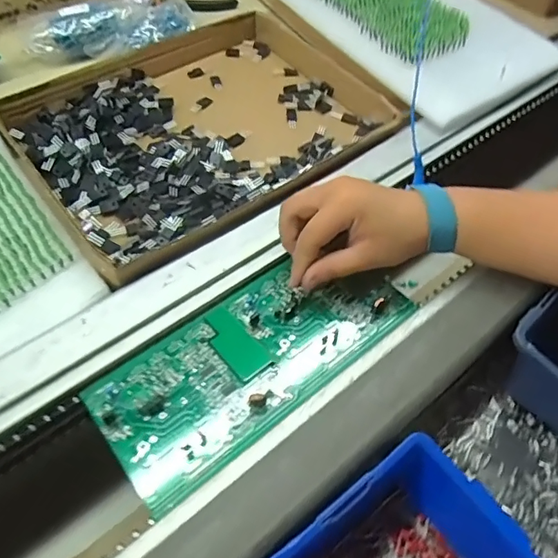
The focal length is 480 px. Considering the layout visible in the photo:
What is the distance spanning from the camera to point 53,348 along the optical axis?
31.4 centimetres

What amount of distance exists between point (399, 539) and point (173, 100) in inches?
16.73

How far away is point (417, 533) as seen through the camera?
0.296 meters

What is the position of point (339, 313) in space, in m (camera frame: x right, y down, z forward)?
(0.044, 0.025, 0.348)

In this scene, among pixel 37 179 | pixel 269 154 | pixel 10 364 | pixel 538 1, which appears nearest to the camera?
pixel 10 364

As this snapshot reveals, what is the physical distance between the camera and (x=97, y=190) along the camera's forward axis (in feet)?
1.340

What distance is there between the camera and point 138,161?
0.425m

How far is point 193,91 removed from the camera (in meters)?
0.495

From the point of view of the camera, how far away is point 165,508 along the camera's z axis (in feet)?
0.877

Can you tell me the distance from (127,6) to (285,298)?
0.397 m

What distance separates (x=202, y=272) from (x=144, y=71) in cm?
27.4

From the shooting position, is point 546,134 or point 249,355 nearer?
point 249,355

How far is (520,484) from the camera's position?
0.327 meters

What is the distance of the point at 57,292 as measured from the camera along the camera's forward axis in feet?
1.142

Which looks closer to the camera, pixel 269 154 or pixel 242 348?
pixel 242 348

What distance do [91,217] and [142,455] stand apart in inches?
7.95

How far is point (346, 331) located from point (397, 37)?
0.358 m

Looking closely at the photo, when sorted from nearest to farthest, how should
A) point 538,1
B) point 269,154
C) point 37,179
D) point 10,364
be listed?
point 10,364, point 37,179, point 269,154, point 538,1

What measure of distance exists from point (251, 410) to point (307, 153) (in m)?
0.253

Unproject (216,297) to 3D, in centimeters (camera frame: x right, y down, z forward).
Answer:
(-4.6, 1.3, 35.1)

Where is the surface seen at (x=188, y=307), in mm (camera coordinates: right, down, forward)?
(-65, 20, 343)

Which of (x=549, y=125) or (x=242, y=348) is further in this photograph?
(x=549, y=125)

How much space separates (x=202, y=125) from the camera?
0.466m
